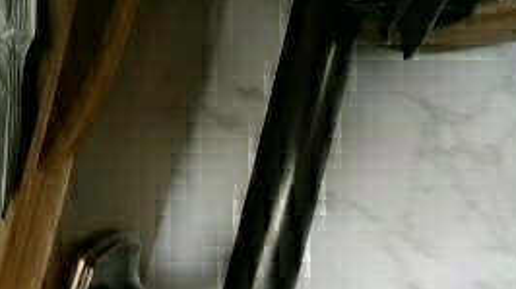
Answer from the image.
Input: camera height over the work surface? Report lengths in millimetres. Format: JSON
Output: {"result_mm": 259}
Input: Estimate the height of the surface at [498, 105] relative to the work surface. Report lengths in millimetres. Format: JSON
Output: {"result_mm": 0}
